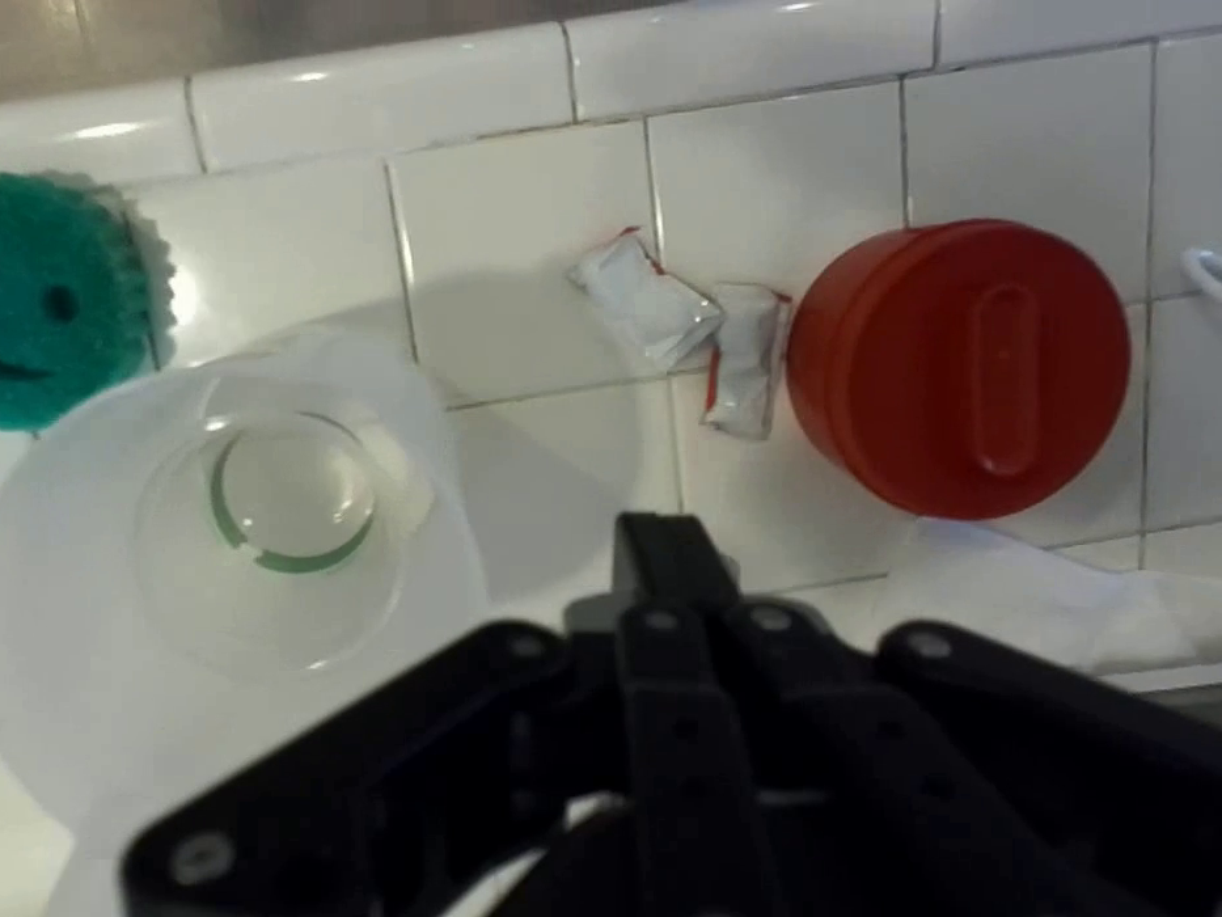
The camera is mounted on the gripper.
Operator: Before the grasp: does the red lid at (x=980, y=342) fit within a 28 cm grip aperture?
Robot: Yes.
